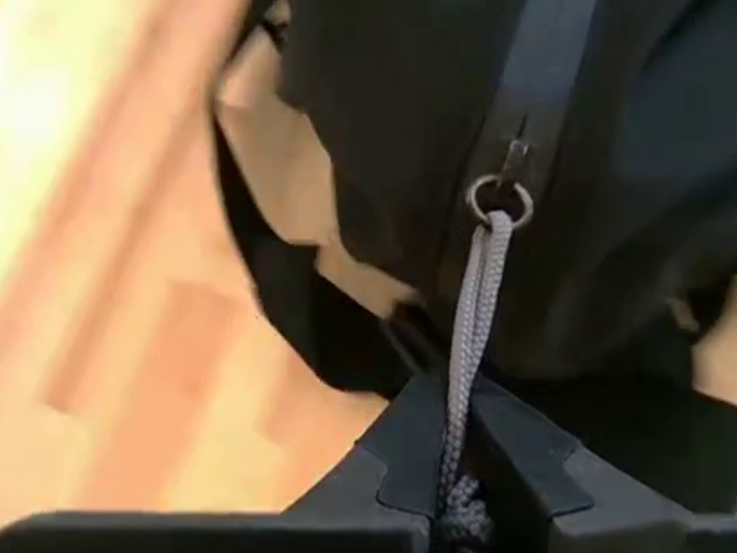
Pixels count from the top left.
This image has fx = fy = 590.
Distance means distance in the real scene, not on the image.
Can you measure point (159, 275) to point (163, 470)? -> 0.099 metres
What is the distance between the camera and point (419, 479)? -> 0.065 metres
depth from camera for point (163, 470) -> 0.275 metres
